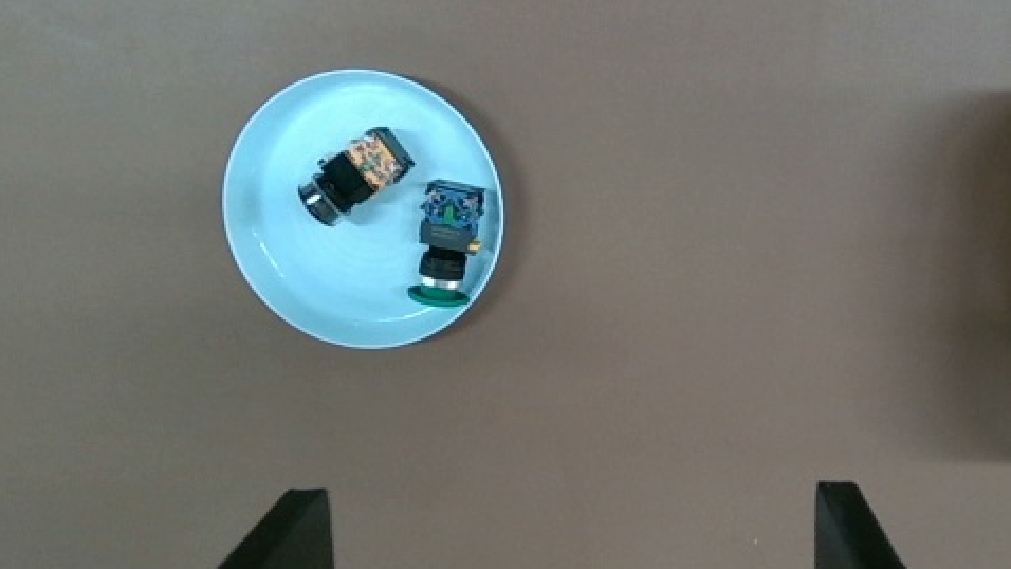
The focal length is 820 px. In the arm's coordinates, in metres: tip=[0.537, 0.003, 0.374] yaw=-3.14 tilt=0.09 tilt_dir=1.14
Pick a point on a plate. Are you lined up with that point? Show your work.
Plate: pixel (284, 267)
Where the gripper would land: (637, 186)
Error right in the picture ≈ -0.239 m
Error up in the picture ≈ -0.051 m
Picture right, in the arm's axes = (cos(yaw), sin(yaw)) = (cos(-3.14), sin(-3.14)) = (-1.000, -0.002)
Picture up, in the arm's axes = (-sin(yaw), cos(yaw)) = (0.002, -1.000)
Move = error right * picture right + error up * picture up = -0.239 * (-1.000, -0.002) + (-0.051) * (0.002, -1.000) = (0.239, 0.051) m
Goal = tip + move = (0.537, 0.003) + (0.239, 0.051) = (0.776, 0.054) m
Length of the move = sqrt(0.239^2 + 0.051^2) = 0.244 m
Lined up (within 0.02 m)? 0.244 >= 0.02, so no
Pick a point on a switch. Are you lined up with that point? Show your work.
Switch: pixel (356, 172)
Where the gripper would land: (637, 186)
Error right in the picture ≈ -0.176 m
Error up in the picture ≈ 0.016 m
Picture right, in the arm's axes = (cos(yaw), sin(yaw)) = (cos(-3.14), sin(-3.14)) = (-1.000, -0.002)
Picture up, in the arm's axes = (-sin(yaw), cos(yaw)) = (0.002, -1.000)
Move = error right * picture right + error up * picture up = -0.176 * (-1.000, -0.002) + 0.016 * (0.002, -1.000) = (0.176, -0.016) m
Goal = tip + move = (0.537, 0.003) + (0.176, -0.016) = (0.713, -0.013) m
Length of the move = sqrt(0.176^2 + (-0.016)^2) = 0.177 m
Lined up (within 0.02 m)? 0.177 >= 0.02, so no
